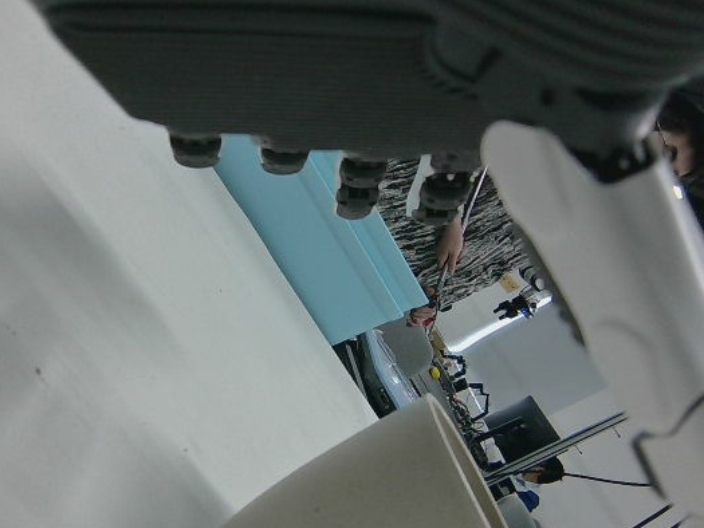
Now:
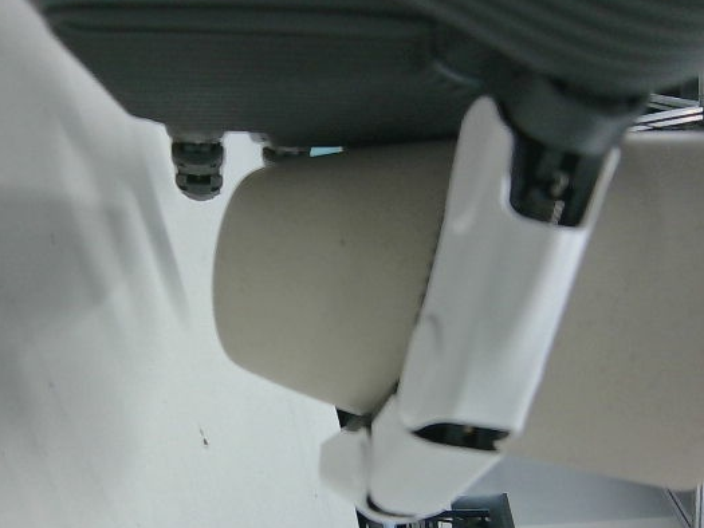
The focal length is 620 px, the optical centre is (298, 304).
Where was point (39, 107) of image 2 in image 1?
[224, 445]
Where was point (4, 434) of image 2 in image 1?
out of view
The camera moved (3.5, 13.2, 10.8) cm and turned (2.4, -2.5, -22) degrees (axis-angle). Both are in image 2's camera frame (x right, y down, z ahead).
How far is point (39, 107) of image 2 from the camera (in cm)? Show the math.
In image 1: (224, 445)
Lens distortion: small
Without the rotation = (224, 445) rotated by (-2.4, 2.5, 22) degrees = (198, 438)
Shift in y = 438 - 107 = 331 px
Pixels from centre = 438 - 304 = 134 px
Depth = (focal length * move down - pixels from centre * move ahead) / shift = (620 * 13.2 - 134 * 10.8) / 331 = (8184 - 1447.2) / 331 = 6736.8 / 331 = 20.4 cm
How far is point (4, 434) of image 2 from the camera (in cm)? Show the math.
In image 1: out of view, so can't triangulate
Depth: about 16.7 cm
